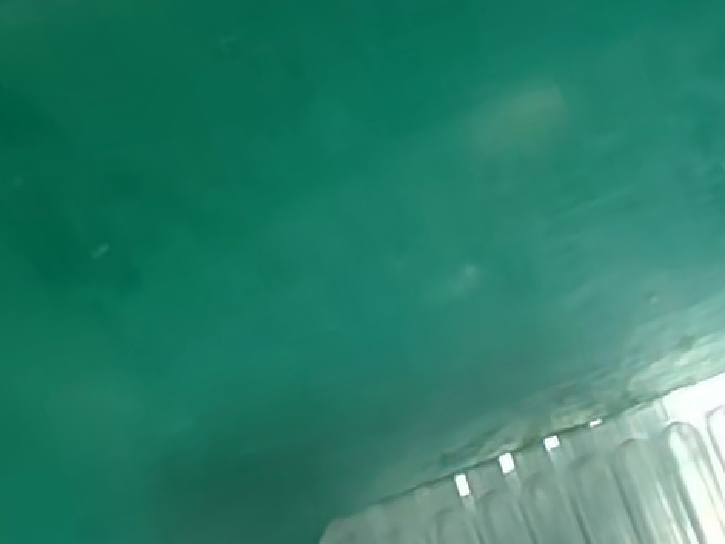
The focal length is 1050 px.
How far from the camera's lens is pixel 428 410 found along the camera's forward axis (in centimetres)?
26.8

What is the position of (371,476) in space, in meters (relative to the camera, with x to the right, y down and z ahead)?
(0.003, 0.052, 0.266)

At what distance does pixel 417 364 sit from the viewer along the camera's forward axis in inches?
10.74

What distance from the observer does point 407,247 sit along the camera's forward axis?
0.926ft

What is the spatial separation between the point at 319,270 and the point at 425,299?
0.097 ft

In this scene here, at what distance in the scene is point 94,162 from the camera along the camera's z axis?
11.91 inches

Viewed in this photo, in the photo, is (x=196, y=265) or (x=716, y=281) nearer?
(x=716, y=281)

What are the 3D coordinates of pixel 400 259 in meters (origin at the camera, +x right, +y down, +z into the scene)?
(0.011, -0.003, 0.282)

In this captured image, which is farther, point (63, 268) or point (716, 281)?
point (63, 268)

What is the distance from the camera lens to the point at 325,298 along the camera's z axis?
28.3 cm

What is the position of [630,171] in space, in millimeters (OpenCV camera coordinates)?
(72, -27, 275)

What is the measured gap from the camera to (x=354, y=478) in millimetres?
268

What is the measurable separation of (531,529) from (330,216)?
9.9cm

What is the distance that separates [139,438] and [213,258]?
1.98 inches

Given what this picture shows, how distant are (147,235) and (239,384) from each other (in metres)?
0.048

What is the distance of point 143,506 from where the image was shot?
280 millimetres

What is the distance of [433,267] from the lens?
280 millimetres

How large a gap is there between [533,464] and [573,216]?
68 mm

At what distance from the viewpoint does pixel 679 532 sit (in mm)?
240

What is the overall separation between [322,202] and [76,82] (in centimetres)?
7.6

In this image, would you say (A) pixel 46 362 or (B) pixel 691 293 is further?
(A) pixel 46 362
